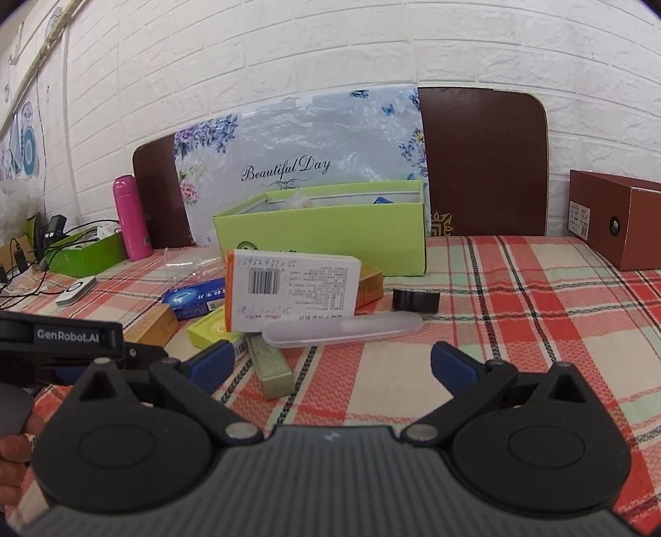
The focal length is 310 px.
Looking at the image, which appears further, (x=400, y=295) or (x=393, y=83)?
(x=393, y=83)

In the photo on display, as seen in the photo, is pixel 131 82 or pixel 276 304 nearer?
pixel 276 304

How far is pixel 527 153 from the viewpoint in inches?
15.33

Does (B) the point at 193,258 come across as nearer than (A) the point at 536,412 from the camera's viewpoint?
No

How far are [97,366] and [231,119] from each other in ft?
1.756

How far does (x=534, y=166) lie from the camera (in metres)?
0.393

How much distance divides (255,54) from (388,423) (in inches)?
23.56

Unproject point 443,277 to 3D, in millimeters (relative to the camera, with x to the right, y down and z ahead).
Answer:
(132, 10, 345)

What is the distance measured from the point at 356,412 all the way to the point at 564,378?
0.479 feet

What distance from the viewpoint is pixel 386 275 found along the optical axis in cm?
36.4

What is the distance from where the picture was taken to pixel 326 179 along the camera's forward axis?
496 millimetres

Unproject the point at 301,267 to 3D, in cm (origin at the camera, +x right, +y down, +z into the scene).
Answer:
(-2.5, -0.1, 24.9)

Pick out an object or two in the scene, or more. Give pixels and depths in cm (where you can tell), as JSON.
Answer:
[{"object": "brown box", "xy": [620, 219]}, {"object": "orange-and-white box", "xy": [291, 291], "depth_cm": 24.9}, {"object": "white brick wall", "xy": [331, 54], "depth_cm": 42.9}, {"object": "clear case", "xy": [343, 331]}, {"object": "slim pale carton", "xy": [271, 366], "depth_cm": 21.0}]

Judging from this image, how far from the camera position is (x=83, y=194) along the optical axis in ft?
2.348

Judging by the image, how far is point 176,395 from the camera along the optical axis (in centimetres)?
6.7

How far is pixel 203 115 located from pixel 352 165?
1.093 feet

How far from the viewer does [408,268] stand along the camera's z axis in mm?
352

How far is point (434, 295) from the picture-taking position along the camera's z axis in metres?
0.281
